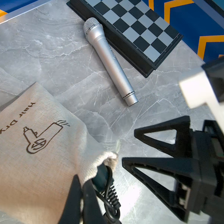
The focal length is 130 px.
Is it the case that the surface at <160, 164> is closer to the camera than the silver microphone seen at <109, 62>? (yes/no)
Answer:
yes
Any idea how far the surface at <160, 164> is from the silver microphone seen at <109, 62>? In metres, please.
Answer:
It's about 0.241 metres.
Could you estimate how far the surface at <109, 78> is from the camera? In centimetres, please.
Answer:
Roughly 33.7 centimetres from the viewpoint.
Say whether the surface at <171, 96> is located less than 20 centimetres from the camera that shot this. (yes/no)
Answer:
no
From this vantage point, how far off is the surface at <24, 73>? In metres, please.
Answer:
Depth: 0.258 metres.
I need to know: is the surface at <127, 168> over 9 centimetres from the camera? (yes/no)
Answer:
yes
